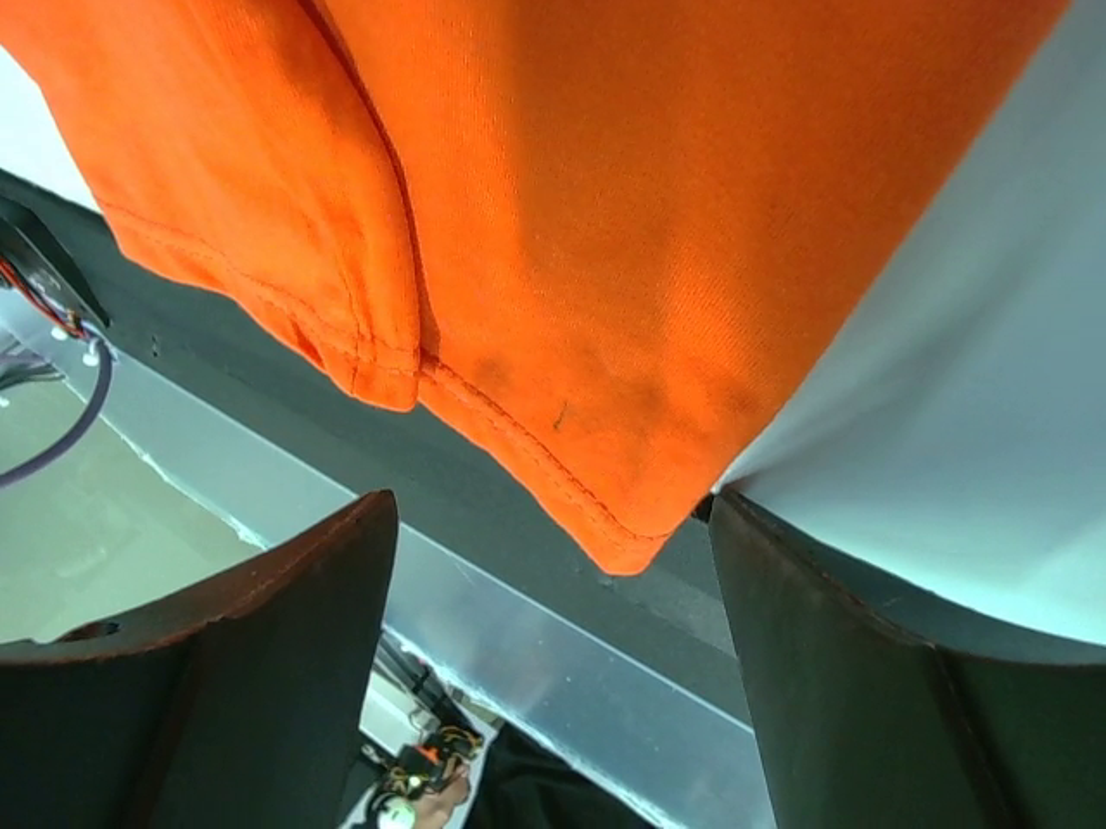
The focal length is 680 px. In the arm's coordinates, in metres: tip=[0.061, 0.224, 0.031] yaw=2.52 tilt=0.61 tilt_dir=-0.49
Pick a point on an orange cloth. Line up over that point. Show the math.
Orange cloth: at (584, 228)
Where the gripper would land: (555, 482)
Gap right in the picture: about -0.001 m
Gap up in the picture: about 0.063 m
Picture right, in the arm's axes = (cos(yaw), sin(yaw)) = (cos(2.52), sin(2.52)) = (-0.813, 0.582)
Picture up, in the arm's axes = (-sin(yaw), cos(yaw)) = (-0.582, -0.813)
Move = gap right * picture right + gap up * picture up = -0.001 * (-0.813, 0.582) + 0.063 * (-0.582, -0.813) = (-0.036, -0.052) m
New position = tip + move = (0.061, 0.224) + (-0.036, -0.052) = (0.025, 0.172) m
Length of the move = sqrt((-0.036)^2 + (-0.052)^2) = 0.063 m
Lined up before the move (within 0.02 m)? 0.063 >= 0.02, so no
